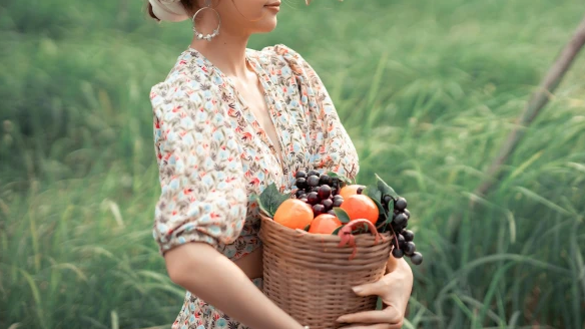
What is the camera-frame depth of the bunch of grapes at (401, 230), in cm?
120.9
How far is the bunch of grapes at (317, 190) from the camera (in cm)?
126.6
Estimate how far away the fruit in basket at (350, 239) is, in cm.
111.1
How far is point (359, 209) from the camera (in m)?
1.171
